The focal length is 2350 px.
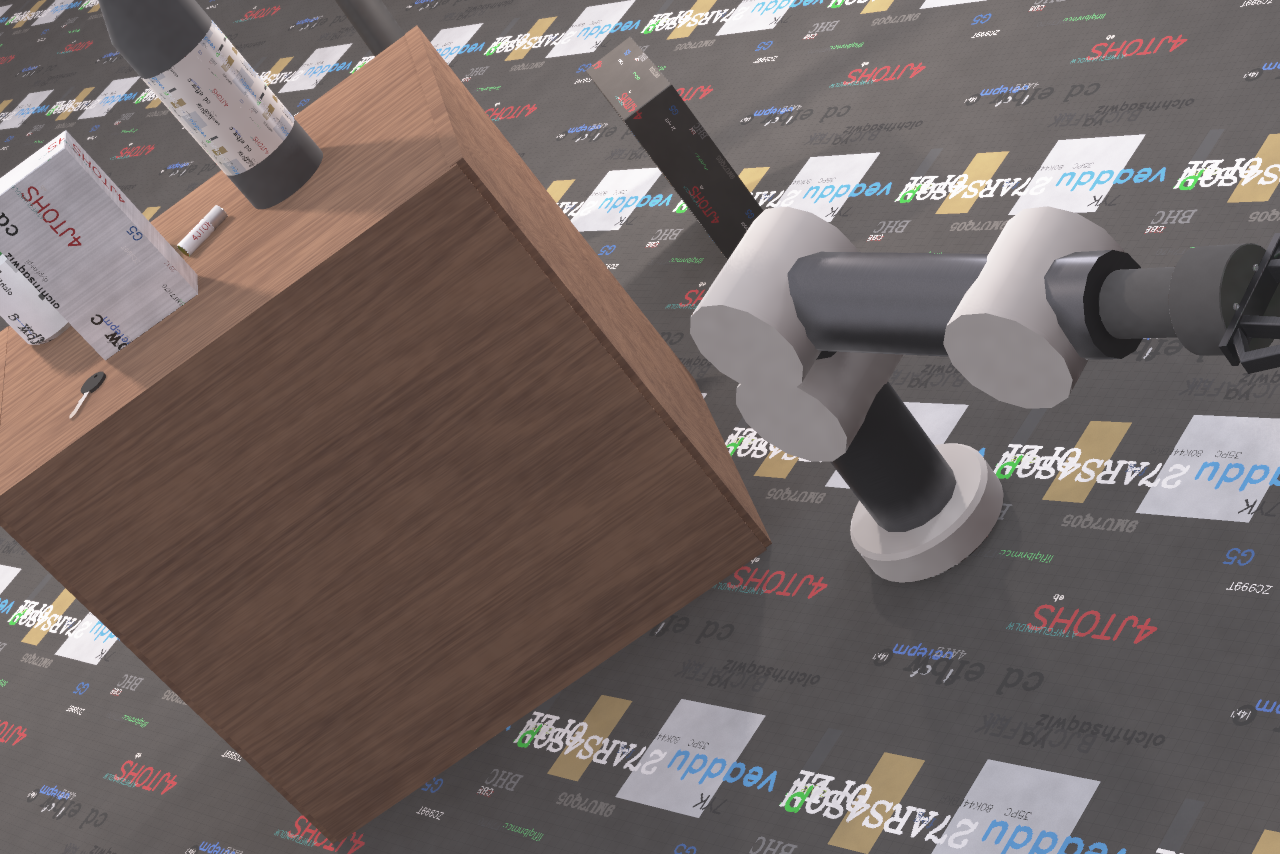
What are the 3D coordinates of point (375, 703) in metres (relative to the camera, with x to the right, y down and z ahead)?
(-0.233, 0.243, 2.068)

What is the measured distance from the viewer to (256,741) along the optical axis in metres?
2.062

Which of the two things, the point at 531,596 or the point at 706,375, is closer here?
the point at 531,596

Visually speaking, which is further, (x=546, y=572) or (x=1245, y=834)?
(x=546, y=572)

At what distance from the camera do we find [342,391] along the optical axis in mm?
1916

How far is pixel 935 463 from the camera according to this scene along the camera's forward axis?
190.2 centimetres

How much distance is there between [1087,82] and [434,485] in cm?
80.3

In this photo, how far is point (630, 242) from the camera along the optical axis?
263.7 centimetres

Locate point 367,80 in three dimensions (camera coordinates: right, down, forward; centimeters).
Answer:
(-24.2, -30.8, 209.2)

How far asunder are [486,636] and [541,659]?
0.057 metres

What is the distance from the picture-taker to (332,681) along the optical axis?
6.719ft

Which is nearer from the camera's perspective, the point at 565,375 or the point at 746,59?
the point at 565,375

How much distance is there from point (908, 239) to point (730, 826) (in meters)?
0.705

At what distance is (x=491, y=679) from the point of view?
81.88 inches

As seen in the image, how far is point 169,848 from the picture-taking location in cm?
229.2

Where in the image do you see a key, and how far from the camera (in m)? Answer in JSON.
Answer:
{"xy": [87, 390], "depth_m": 1.944}

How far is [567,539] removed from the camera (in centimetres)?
202.6

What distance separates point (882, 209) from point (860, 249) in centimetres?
5.8
